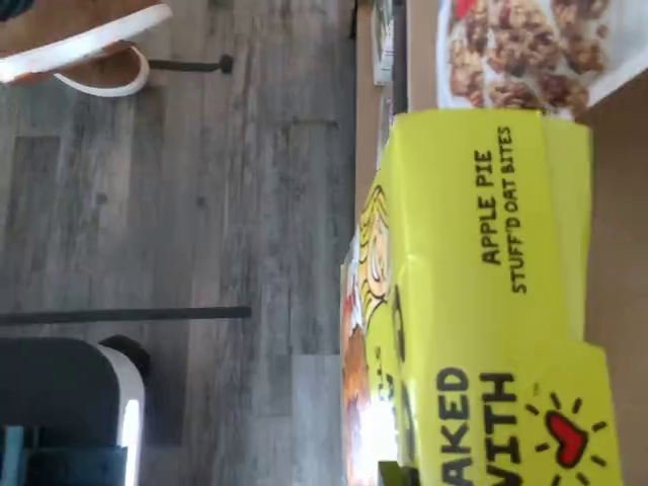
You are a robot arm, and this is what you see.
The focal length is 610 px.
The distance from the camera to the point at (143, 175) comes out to 1093 mm.
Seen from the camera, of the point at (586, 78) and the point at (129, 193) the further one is the point at (129, 193).
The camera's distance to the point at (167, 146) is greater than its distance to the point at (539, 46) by 869 mm.
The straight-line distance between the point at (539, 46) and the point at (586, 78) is 22 mm.
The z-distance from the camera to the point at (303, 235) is 1069 mm.
